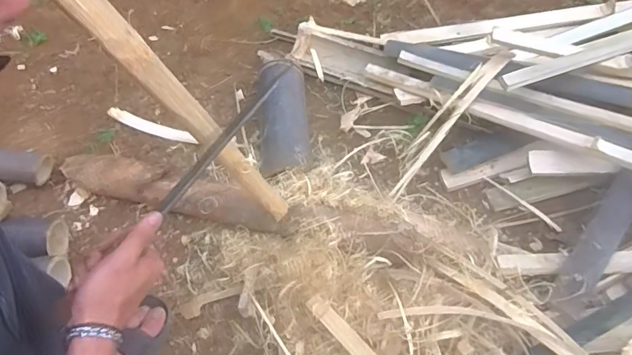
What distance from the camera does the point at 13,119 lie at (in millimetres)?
878

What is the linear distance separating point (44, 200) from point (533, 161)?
842mm

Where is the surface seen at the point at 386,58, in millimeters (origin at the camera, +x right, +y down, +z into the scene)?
(140, -241, 931)

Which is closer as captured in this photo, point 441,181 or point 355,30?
point 441,181

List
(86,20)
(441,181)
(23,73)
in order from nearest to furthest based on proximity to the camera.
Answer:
(86,20), (441,181), (23,73)

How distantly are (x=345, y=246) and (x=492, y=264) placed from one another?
22.0cm

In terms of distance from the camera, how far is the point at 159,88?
16.31 inches

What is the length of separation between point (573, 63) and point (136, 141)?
79.2cm

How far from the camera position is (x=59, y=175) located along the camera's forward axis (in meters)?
0.829

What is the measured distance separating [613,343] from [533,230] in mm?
188

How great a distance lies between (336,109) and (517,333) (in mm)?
488

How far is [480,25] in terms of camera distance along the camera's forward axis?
1.006 meters

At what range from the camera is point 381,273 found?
2.412 feet

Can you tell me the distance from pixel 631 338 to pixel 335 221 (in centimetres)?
43.6

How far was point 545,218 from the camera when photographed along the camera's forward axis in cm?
81.3

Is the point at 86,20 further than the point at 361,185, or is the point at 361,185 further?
the point at 361,185

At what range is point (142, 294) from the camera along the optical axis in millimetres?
442

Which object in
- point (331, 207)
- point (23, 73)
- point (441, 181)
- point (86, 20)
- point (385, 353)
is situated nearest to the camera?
point (86, 20)

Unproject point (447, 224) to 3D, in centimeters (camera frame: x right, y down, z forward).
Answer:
(21.6, 7.5, 80.3)

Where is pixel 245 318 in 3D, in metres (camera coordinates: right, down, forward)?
(-0.109, 0.209, 0.729)

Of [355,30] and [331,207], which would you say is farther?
[355,30]

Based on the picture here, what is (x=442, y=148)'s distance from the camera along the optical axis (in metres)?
0.883

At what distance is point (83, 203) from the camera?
0.804 m
